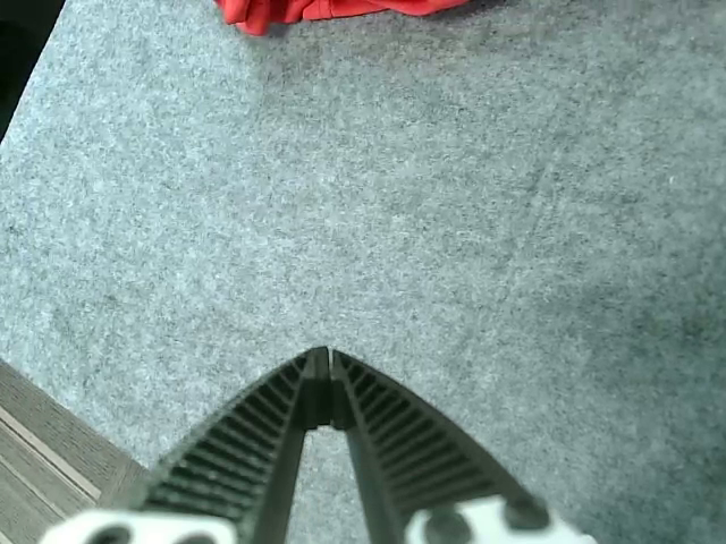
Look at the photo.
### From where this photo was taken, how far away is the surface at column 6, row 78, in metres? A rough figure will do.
1.00 metres

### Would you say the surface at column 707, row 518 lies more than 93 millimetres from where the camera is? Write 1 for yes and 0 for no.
1

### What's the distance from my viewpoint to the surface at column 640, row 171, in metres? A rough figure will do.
0.24 metres

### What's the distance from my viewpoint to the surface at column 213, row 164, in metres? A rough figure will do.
0.32 metres

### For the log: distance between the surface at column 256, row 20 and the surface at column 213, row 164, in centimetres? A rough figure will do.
9 centimetres

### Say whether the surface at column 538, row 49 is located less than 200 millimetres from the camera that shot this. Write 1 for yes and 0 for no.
0

